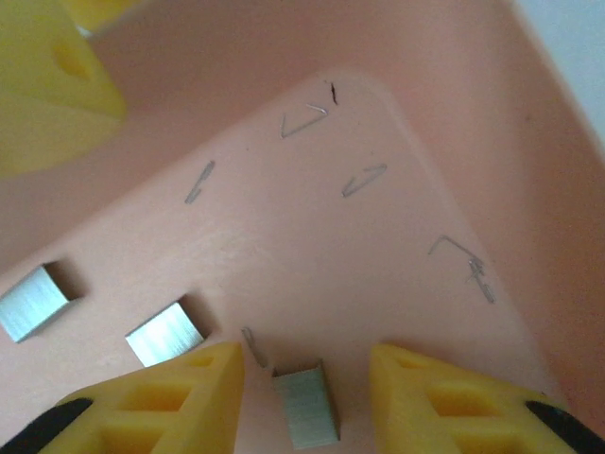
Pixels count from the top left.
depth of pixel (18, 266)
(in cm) 10.1
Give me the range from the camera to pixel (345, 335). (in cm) 9.5
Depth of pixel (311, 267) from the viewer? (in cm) 9.4
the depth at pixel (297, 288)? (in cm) 9.5
